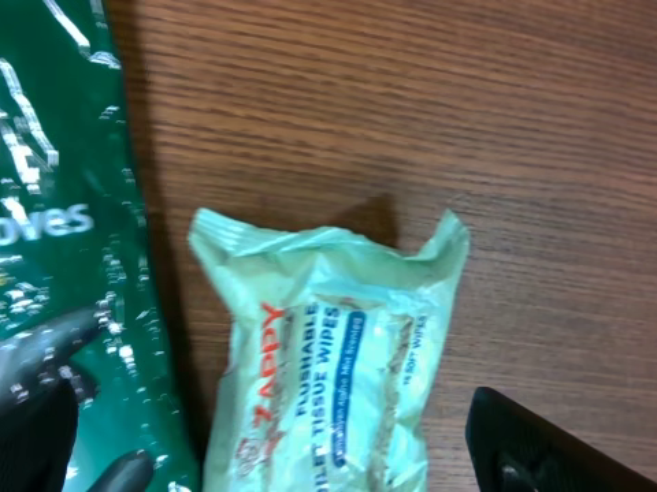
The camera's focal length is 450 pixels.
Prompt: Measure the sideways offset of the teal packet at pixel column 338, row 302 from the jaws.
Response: For the teal packet at pixel column 338, row 302: 1.7 cm right.

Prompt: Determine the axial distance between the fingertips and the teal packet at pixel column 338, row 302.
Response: The teal packet at pixel column 338, row 302 is 2.9 cm ahead.

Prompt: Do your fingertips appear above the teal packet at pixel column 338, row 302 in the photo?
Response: No.

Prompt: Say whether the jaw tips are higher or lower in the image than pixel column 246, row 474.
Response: In the image, the jaw tips appear higher than pixel column 246, row 474.

